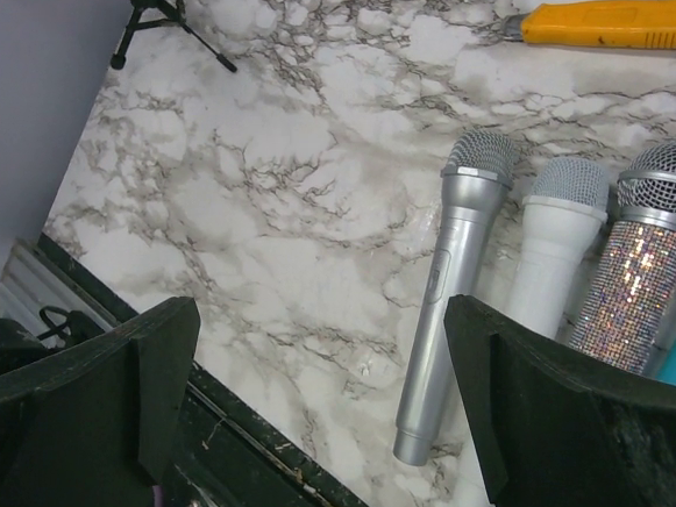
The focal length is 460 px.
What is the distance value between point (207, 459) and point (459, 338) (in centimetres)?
37.4

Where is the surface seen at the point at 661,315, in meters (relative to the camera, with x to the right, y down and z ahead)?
(0.183, 0.035, 0.255)

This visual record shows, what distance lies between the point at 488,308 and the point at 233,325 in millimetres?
348

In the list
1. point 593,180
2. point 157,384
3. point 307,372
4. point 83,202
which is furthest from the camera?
point 83,202

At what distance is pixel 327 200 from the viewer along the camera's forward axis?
1.336ft

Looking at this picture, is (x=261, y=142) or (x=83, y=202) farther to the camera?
(x=83, y=202)

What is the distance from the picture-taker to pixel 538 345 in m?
0.097

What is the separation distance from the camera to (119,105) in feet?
1.933

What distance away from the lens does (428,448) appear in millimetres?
315

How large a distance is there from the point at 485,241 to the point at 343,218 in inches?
5.12

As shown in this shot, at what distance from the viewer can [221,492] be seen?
1.363 feet

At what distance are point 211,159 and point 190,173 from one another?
3.3 centimetres

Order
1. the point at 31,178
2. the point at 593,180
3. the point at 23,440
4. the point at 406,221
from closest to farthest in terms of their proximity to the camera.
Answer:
the point at 23,440, the point at 593,180, the point at 406,221, the point at 31,178

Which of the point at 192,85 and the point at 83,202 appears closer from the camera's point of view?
the point at 192,85

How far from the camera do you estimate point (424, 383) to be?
0.313 meters

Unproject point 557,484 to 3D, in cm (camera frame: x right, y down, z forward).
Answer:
(3.7, 3.8, 7.5)

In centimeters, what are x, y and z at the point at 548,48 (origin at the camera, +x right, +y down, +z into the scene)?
(15.6, -15.2, 33.2)

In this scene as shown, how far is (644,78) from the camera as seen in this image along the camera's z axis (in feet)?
0.980

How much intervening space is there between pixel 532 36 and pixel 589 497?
1.122 feet

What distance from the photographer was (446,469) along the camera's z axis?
32.4 centimetres

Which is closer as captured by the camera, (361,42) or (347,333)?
(347,333)

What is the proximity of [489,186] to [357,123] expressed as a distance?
0.151m

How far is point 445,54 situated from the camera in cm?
37.3
